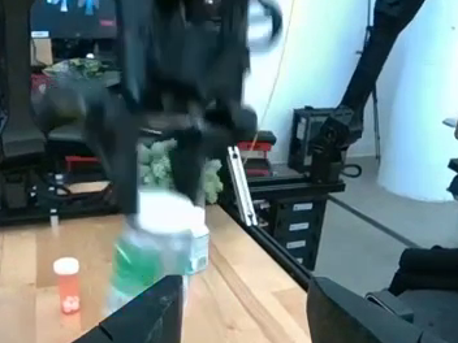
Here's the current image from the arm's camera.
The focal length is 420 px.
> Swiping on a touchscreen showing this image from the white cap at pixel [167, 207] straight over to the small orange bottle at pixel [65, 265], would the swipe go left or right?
left
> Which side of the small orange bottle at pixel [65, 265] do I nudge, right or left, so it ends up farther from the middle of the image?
right
